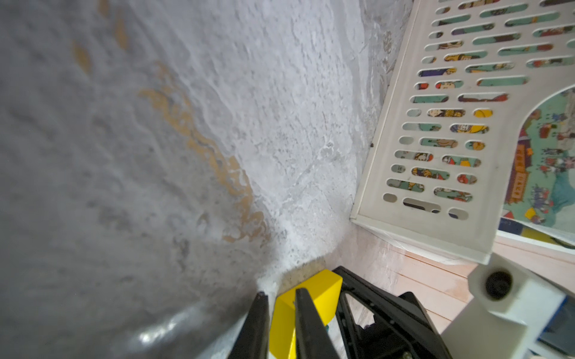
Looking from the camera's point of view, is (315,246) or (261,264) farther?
(315,246)

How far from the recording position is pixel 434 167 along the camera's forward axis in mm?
154

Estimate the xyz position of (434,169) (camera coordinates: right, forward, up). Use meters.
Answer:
(0.117, 0.155, 0.010)

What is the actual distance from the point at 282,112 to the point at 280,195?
36mm

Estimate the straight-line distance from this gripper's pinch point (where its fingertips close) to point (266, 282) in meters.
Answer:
0.011

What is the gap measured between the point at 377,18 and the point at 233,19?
0.434 feet

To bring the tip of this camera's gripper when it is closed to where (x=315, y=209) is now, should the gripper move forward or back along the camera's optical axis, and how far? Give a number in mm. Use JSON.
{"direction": "forward", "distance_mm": 33}

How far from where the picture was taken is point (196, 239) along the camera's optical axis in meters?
0.068

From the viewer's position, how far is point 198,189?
0.211ft

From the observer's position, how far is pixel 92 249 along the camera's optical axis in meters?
0.047

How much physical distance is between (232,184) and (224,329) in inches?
2.34

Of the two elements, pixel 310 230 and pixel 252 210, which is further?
pixel 310 230

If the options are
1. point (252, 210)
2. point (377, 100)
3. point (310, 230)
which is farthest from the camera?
point (377, 100)

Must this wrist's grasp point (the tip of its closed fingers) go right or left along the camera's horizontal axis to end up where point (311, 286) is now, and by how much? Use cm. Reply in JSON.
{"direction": "right", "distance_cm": 1.9}

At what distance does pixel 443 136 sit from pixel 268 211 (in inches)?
6.06

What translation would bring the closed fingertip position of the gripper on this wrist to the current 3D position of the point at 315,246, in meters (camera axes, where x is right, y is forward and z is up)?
(0.023, 0.043, 0.010)

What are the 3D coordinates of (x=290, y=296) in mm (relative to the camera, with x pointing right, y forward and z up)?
(5, 115, -60)

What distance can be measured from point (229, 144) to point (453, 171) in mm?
163

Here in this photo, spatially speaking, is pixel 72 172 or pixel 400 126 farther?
pixel 400 126

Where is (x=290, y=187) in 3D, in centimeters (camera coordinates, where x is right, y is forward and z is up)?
(0.4, 10.3, -0.2)

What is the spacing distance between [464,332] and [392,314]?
0.165 feet

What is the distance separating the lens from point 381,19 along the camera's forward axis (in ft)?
0.487

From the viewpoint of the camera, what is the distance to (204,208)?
0.068 metres

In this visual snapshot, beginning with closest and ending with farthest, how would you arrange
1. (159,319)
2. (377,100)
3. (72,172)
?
1. (72,172)
2. (159,319)
3. (377,100)

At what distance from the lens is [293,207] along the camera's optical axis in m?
0.108

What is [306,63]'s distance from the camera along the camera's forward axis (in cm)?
9.4

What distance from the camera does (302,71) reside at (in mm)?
93
